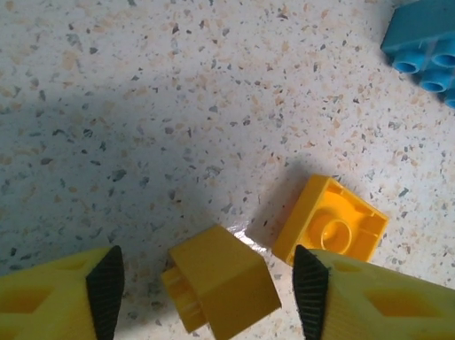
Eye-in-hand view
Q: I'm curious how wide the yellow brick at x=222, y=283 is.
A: 2.7 cm
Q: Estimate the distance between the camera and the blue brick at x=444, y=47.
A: 11.5 cm
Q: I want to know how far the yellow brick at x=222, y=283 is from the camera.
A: 8.4 cm
